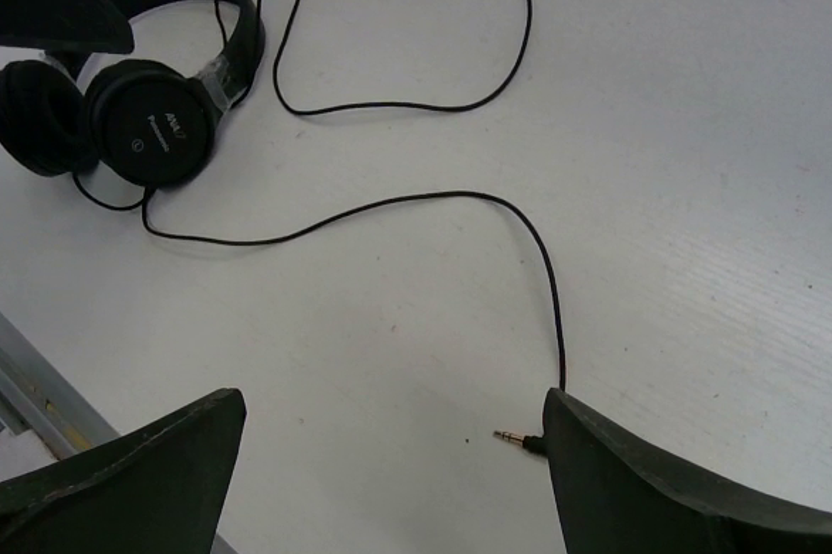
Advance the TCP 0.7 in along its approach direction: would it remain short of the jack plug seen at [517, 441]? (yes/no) Yes
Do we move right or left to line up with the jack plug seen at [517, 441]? Right
